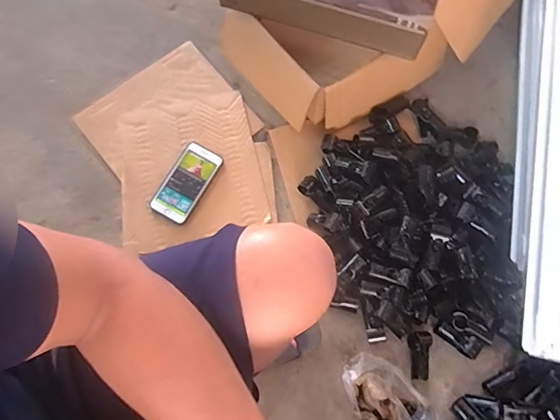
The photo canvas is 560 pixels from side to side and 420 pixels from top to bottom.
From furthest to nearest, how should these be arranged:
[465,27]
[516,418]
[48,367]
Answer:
[465,27], [516,418], [48,367]

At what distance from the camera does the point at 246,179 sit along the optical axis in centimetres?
86.7

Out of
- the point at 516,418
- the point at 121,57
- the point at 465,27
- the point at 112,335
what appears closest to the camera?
the point at 112,335

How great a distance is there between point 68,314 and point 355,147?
643 mm

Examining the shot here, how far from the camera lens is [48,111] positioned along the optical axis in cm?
91.9

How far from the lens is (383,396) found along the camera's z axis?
0.745m

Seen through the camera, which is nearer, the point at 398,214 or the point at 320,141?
the point at 398,214

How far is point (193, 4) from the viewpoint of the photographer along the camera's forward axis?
0.995 m

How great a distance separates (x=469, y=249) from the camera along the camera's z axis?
0.760 m

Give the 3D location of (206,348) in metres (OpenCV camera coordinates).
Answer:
(-0.059, 0.110, 0.347)

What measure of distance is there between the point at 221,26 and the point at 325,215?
465 millimetres

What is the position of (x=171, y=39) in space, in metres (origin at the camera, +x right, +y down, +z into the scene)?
(-0.241, -0.378, 0.967)

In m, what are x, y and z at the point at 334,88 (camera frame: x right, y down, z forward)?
(0.099, -0.219, 0.789)

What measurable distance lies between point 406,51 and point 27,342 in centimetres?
72.5

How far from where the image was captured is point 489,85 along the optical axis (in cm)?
93.3

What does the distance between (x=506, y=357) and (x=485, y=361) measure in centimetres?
4.0

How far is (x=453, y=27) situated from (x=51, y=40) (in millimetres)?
865

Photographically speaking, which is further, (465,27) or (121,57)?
(121,57)

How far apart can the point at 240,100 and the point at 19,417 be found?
2.221 feet

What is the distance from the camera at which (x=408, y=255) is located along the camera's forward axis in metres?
0.764

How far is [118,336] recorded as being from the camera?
0.330 m

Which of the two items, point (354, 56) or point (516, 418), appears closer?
point (516, 418)

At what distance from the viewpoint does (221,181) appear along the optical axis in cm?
87.0
